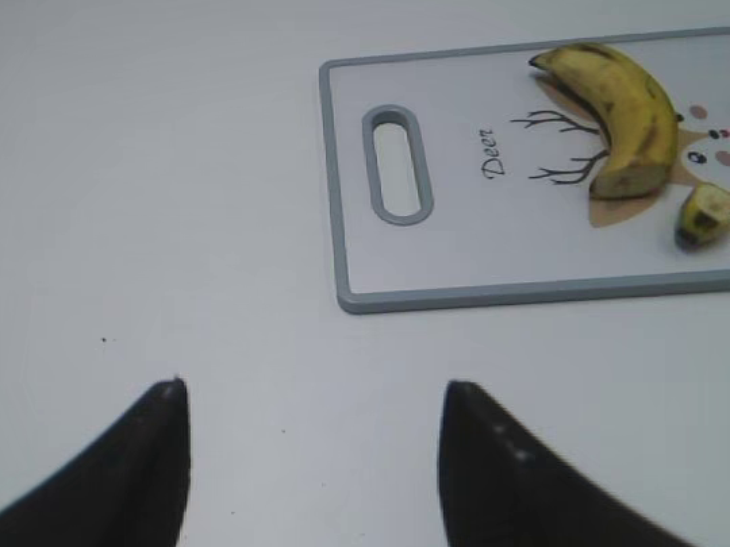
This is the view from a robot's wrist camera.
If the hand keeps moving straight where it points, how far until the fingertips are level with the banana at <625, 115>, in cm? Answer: around 32.1cm
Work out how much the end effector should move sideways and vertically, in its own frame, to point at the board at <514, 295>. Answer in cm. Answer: right by 11.8cm and down by 8.2cm
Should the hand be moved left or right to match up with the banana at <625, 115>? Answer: right
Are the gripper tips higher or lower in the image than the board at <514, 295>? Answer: lower
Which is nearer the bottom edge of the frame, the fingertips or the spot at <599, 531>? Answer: the spot at <599, 531>
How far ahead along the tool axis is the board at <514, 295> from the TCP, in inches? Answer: around 9.7in
